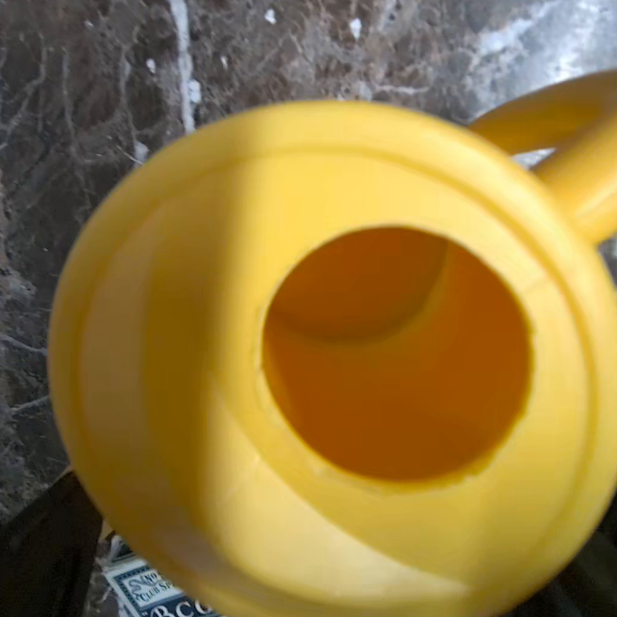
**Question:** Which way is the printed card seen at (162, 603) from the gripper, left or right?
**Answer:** I'd say left.

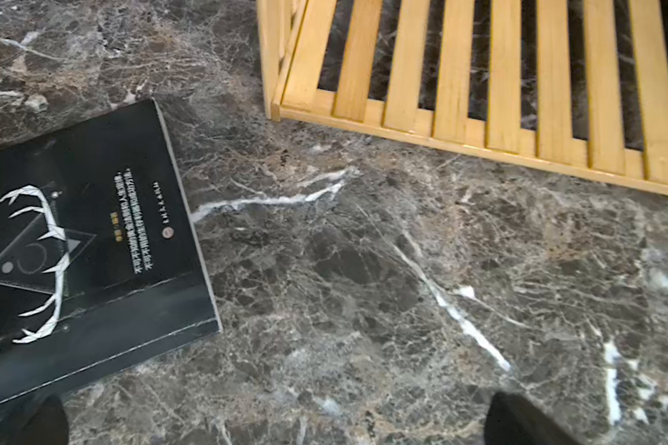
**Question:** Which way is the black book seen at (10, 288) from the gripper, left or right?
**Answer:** I'd say left.

